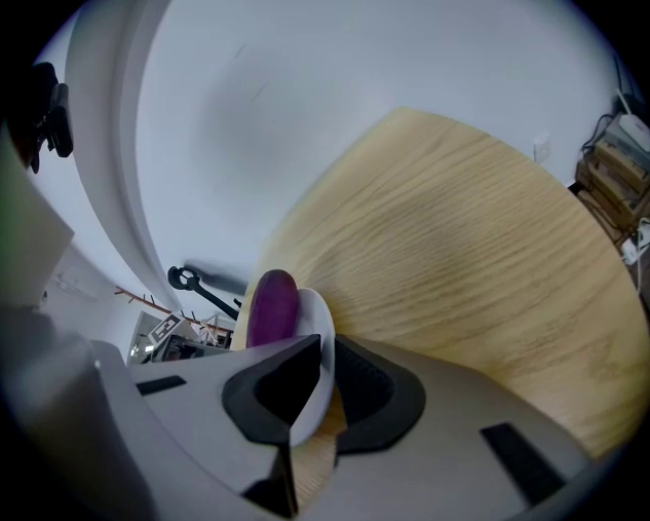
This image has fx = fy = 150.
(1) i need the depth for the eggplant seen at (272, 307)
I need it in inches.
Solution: 5.4
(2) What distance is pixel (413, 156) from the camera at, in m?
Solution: 0.126
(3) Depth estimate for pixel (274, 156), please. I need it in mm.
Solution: 342
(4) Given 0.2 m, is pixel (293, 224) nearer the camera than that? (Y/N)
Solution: N
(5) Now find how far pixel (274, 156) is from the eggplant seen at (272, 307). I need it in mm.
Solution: 379
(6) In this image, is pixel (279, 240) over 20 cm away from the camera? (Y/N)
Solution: Y
